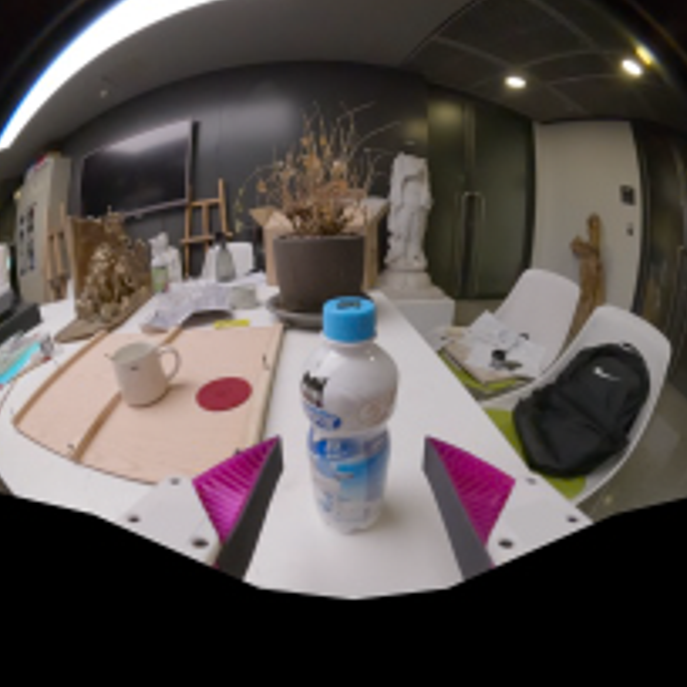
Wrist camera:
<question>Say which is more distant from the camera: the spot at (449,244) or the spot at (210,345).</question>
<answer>spot at (449,244)</answer>
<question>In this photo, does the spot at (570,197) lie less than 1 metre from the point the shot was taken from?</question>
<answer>No.</answer>
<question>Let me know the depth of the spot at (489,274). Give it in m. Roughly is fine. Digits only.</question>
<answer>3.4</answer>
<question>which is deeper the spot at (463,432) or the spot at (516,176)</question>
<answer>spot at (516,176)</answer>
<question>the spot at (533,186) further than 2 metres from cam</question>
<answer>Yes.</answer>
